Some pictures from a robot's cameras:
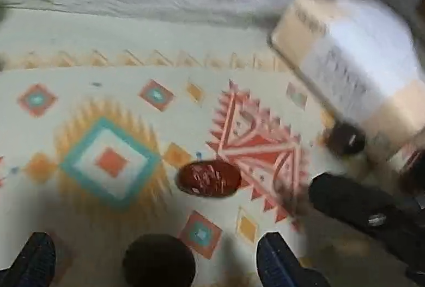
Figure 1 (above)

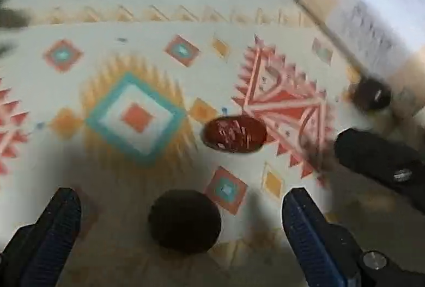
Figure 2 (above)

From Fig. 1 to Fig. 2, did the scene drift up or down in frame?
up

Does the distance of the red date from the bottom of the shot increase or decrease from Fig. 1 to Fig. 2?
increase

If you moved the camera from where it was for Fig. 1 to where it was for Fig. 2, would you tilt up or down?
down

